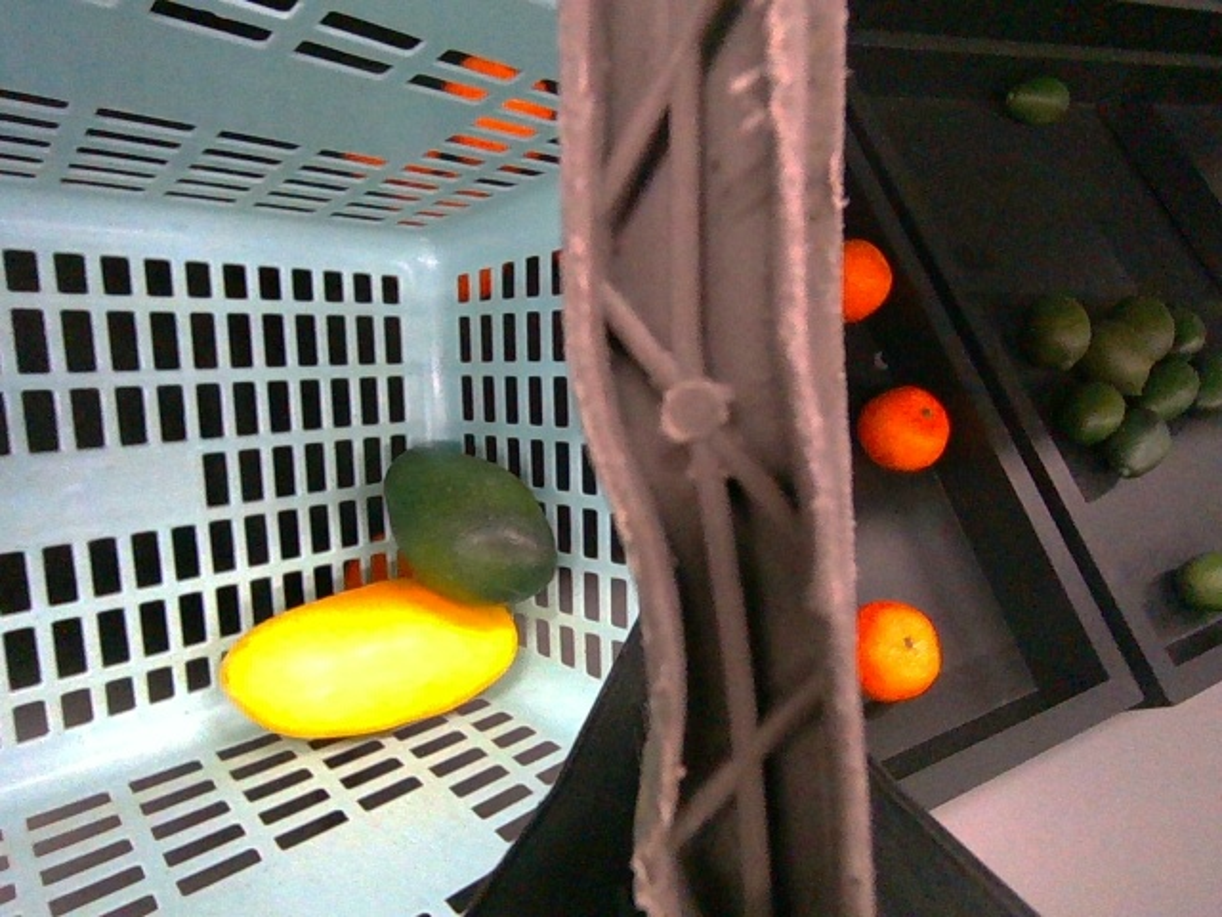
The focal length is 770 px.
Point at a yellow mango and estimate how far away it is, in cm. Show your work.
Position in the image: (388, 654)
Edges: (233, 700), (511, 616)
Apparent size = √((511 − 233)² + (700 − 616)²) = 290 px
True size ≈ 10.8 cm
Distance from the camera = focal length × true size ÷ apparent size = 770 × 10.8 ÷ 290 = 28.7 cm
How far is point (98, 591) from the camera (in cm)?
27.5
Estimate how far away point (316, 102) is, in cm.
19.5
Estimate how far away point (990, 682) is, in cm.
63.9
